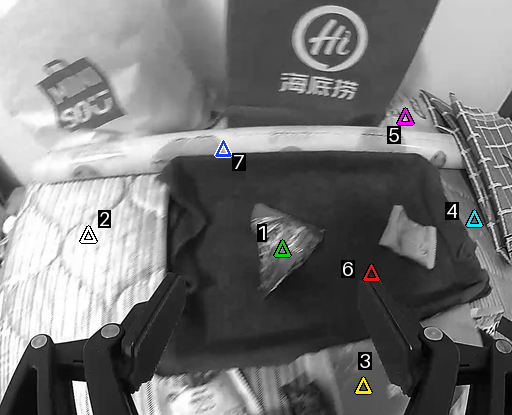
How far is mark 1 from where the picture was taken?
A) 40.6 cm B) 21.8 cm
B
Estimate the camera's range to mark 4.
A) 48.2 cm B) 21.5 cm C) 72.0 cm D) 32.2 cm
D
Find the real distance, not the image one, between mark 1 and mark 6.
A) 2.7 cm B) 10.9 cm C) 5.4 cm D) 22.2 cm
B
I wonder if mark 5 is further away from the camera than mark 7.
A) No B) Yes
B
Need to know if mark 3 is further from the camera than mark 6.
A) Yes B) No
B
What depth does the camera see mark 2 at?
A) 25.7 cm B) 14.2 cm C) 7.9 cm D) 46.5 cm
A
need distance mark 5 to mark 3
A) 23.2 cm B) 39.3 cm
B
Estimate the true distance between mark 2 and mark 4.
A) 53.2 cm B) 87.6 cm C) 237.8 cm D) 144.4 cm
A
